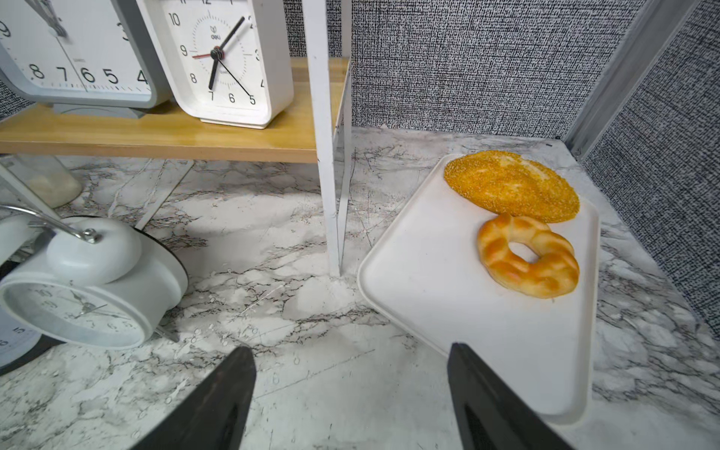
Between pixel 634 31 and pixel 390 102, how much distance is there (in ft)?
1.240

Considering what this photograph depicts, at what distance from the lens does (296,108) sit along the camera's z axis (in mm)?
225

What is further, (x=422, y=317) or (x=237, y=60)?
(x=422, y=317)

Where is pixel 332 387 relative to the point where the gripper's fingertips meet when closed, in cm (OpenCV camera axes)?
(-1.7, 9.1, 13.1)

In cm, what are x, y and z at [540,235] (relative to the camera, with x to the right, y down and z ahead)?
(22.4, 1.9, 29.7)

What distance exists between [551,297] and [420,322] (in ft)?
0.452

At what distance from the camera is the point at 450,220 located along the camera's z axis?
1.166 ft

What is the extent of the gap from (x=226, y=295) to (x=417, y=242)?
0.240 metres

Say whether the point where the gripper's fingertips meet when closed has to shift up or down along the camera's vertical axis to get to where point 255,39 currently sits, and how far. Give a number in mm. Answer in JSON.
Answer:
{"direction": "up", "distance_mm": 158}

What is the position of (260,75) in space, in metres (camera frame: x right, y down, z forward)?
(-0.063, -0.092, 0.174)

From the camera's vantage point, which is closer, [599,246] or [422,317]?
[422,317]

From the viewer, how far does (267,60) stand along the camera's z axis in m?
0.175

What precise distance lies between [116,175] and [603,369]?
27.96 inches

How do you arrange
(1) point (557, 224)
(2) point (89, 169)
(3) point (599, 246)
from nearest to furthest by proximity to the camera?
1. (3) point (599, 246)
2. (1) point (557, 224)
3. (2) point (89, 169)

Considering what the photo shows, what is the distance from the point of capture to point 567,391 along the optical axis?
21.9 cm

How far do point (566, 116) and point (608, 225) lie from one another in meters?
0.246

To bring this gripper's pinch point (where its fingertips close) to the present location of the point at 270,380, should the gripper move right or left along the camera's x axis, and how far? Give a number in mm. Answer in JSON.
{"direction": "left", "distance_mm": 75}

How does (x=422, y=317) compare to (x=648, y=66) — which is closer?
(x=422, y=317)

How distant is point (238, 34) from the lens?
161mm

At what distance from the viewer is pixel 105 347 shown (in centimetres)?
23.6

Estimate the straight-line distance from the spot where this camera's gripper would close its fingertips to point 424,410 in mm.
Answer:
168

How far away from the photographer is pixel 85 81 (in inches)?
8.30

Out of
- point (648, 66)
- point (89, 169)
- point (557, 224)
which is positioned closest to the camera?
point (557, 224)

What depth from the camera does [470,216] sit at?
0.359m

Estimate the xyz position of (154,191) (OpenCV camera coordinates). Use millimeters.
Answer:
(-325, -41, 416)

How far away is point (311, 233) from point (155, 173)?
32.8 centimetres

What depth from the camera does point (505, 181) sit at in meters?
0.326
